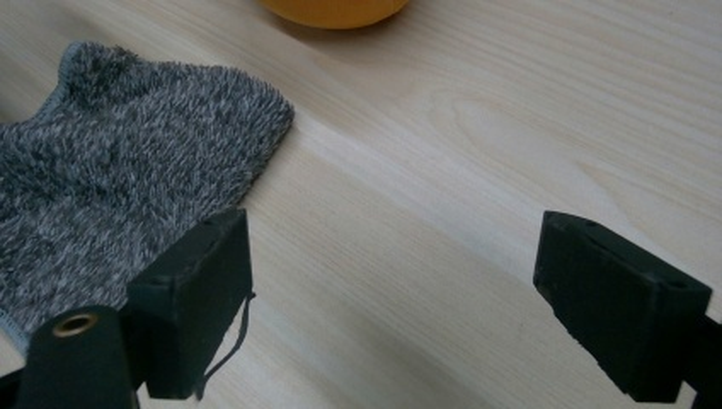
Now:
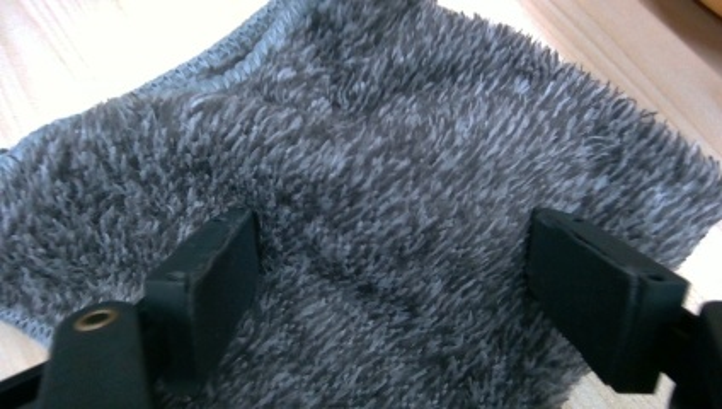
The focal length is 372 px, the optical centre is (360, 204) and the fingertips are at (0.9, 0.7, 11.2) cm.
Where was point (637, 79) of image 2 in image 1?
[274, 64]
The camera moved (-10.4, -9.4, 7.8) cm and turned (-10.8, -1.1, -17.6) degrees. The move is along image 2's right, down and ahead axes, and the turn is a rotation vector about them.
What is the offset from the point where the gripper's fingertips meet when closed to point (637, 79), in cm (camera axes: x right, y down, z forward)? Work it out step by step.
Same point in image 1: (274, 64)
Lens distortion: small
Corrected for the turn = (274, 64) rotated by (10.8, 1.1, 17.6) degrees = (335, -43)
Parallax in x = 335 - 637 = -302 px
Pixels from centre = 335 - 360 = -25 px
Depth = (focal length * move right - pixels from centre * move ahead) / parallax = (372 * (-10.4) - (-25) * 7.8) / (-302) = (-3868.8 - (-195)) / (-302) = -3673.8 / (-302) = 12.2 cm
Right of the camera = (x - centre x) * depth / focal length = (637 - 360) * 12.2 / 372 = 9.1 cm
Down from the camera = (y - centre y) * depth / focal length = (79 - 204) * 12.2 / 372 = -4.1 cm
Offset = (right, down, depth) - fingertips = (9.1, -4.1, 12.2) - (0.9, 0.7, 11.2) = (8.2, -4.8, 1.0) cm
Between the fingers? no
